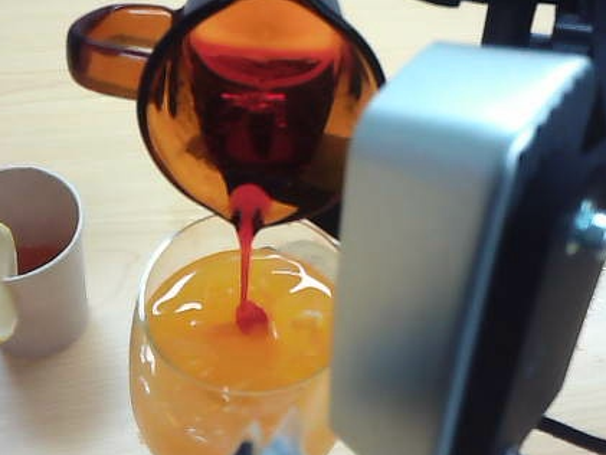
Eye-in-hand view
Question: Can you measure point (10, 327) to point (331, 376), in cm?
Answer: ~25.6 centimetres

Question: Along the viewing direction, how far away is point (281, 19), in cm?
Answer: Point (281, 19) sits about 14.2 centimetres away.

Question: Range to point (320, 366), in cm?
Answer: Maybe 19.8 centimetres.

Question: If you stretched a string from point (320, 366) straight to point (485, 383), how long would it be, in cm?
Answer: approx 11.2 centimetres

Question: Distance from point (281, 19) to point (156, 330), in cm?
Answer: Roughly 10.4 centimetres.

Question: What's the distance to point (156, 330) from the camera position, in cm?
Answer: That's 20.0 centimetres.

